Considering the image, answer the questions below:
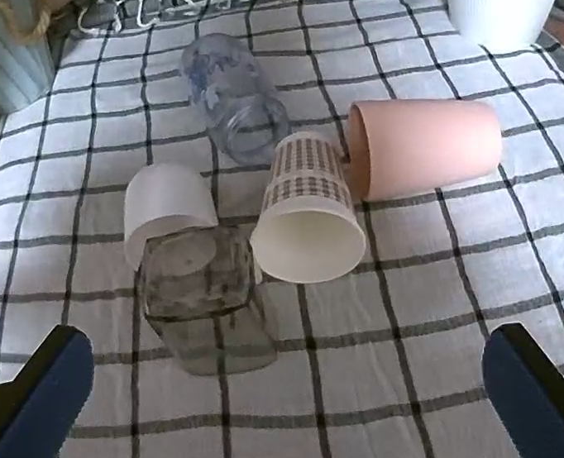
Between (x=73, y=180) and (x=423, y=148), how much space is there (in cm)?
31.0

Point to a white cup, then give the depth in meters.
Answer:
(164, 209), 0.325 meters

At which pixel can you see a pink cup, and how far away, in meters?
(425, 147), 0.342 meters

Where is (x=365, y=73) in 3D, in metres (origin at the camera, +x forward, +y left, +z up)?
(0.482, -0.082, 0.152)

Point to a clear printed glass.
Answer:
(235, 97)

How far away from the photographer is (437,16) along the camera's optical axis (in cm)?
52.9

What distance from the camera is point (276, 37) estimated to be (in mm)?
533

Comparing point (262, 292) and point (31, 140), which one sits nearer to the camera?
point (262, 292)

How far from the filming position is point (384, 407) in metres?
0.30

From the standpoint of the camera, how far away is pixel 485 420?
0.919ft

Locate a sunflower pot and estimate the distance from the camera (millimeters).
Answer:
(3, 56), 462 millimeters

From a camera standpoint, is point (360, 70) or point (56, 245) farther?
point (360, 70)

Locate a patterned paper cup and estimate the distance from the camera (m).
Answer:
(309, 209), 0.305 m

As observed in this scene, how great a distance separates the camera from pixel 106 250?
39.3 centimetres

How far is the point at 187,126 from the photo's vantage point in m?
0.47

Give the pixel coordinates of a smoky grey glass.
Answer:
(210, 302)

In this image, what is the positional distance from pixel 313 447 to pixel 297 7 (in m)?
0.48

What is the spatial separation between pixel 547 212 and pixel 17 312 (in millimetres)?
426

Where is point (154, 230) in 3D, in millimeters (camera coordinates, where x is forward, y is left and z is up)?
(325, 83, -1)

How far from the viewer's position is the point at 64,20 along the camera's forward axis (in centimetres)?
57.7

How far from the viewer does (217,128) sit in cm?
39.3

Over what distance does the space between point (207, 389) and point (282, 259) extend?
0.10 metres
